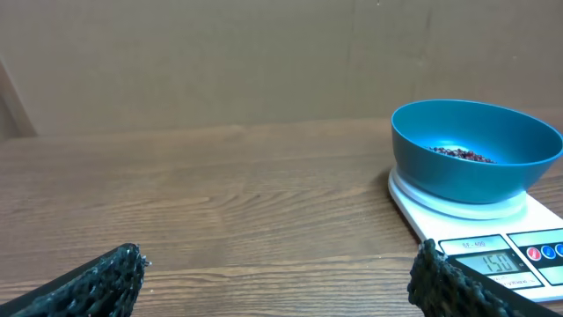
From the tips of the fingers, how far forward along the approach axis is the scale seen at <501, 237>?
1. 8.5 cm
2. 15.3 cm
2
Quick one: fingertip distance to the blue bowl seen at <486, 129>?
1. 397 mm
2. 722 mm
1
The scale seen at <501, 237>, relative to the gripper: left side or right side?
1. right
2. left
1
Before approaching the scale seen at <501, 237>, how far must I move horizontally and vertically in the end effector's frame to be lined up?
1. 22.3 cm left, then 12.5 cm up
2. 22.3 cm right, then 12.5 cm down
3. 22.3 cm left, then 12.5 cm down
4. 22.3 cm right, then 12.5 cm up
2
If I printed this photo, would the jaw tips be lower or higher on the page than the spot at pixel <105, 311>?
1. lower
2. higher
2
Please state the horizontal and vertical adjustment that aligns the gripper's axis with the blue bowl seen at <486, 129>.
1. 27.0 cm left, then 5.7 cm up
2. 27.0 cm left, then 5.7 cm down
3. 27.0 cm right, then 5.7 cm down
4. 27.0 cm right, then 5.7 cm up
3
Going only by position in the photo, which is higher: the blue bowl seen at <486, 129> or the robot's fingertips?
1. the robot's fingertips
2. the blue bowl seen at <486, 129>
2
